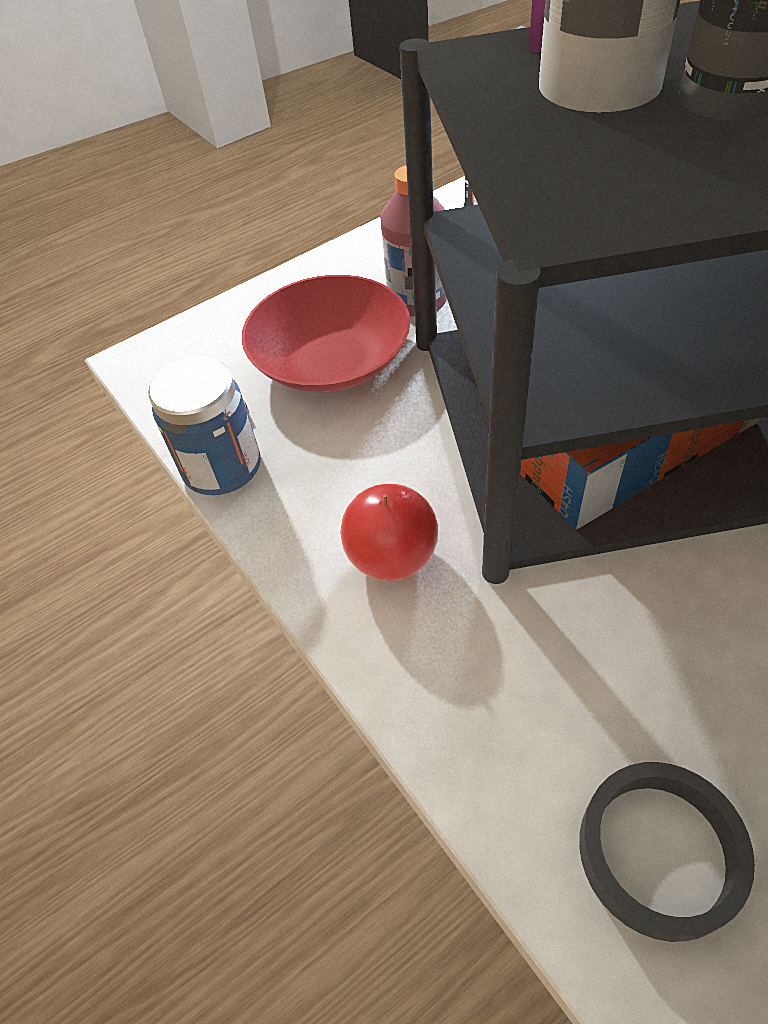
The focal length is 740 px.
the jar_width - 69 millimeters
the bowl @ column 326, row 332 ↔ the jar @ column 205, row 425 distance - 232 millimeters
distance camera to the jar - 576 millimeters
